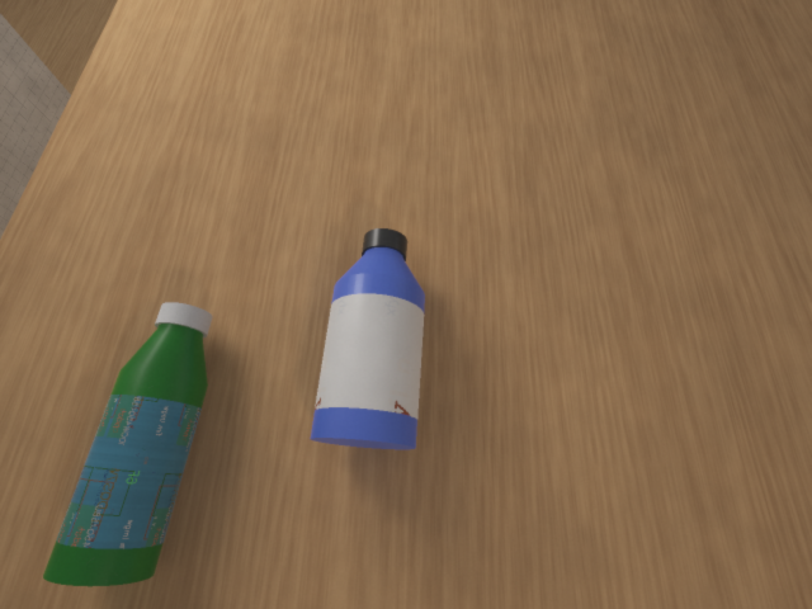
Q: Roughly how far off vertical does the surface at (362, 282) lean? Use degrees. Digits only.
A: 74
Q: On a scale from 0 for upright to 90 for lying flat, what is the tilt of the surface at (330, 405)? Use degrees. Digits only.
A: 53
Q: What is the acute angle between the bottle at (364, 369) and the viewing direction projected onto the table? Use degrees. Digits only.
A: 3
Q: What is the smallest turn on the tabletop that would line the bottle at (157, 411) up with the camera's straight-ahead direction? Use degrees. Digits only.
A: 4
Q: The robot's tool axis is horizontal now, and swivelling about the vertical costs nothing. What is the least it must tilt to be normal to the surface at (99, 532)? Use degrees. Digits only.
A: 75
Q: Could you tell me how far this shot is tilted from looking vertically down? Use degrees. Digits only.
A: 23
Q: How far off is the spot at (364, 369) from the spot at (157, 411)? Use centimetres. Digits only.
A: 11.4
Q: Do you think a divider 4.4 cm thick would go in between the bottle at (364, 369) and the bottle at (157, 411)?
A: yes
